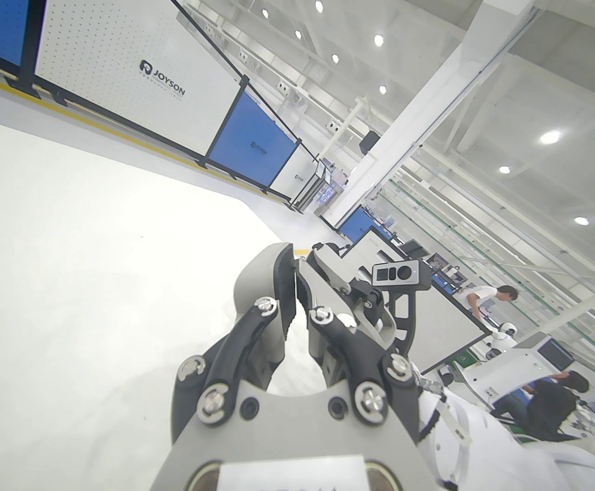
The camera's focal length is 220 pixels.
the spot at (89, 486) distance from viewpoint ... 0.4 feet
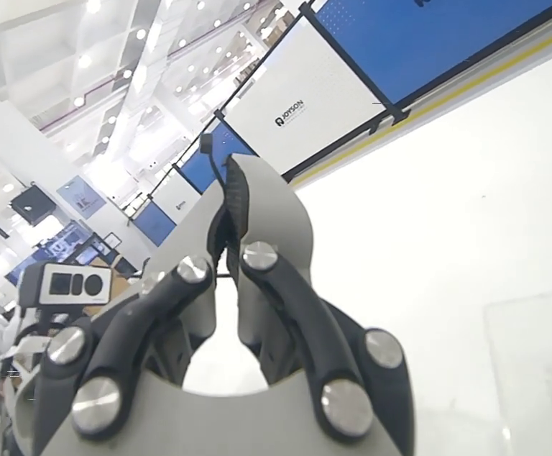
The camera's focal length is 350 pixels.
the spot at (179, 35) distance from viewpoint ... 25.6 feet
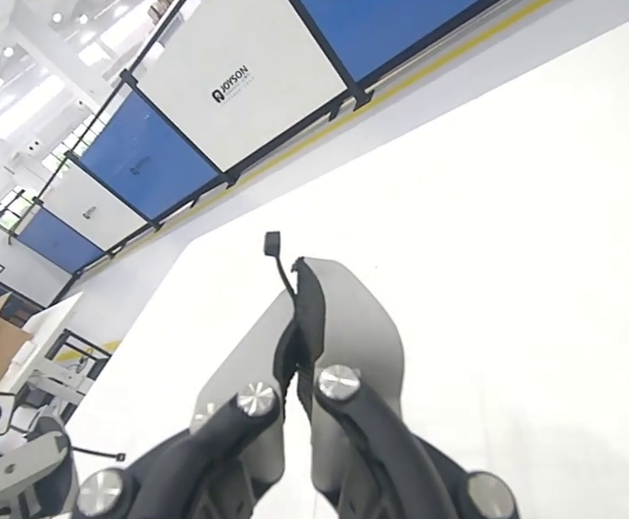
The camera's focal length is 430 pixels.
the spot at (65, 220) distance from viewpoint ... 12.7 feet
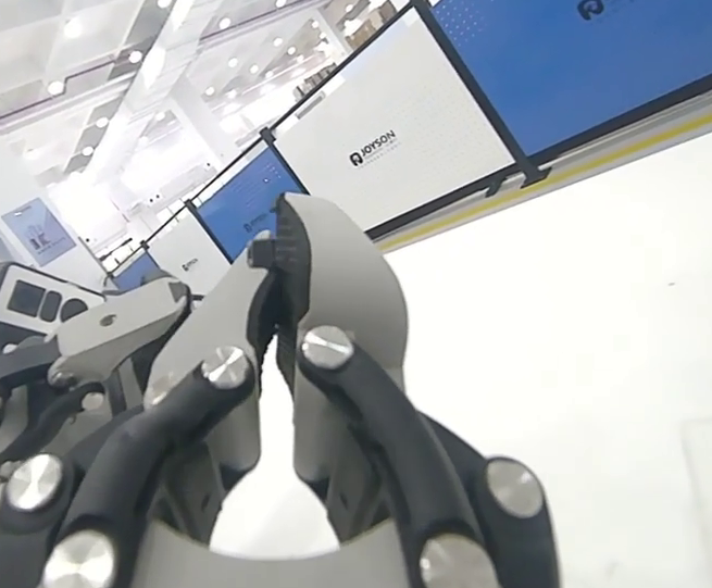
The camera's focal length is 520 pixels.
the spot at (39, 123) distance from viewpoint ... 24.4 feet
